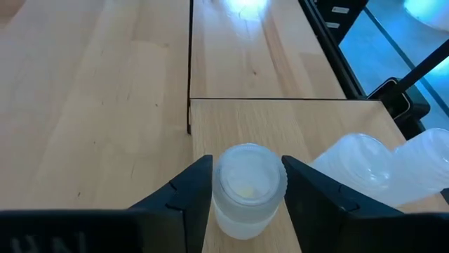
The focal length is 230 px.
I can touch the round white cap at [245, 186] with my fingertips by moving 0.1 inches left, 0.1 inches down and 0.5 inches back.
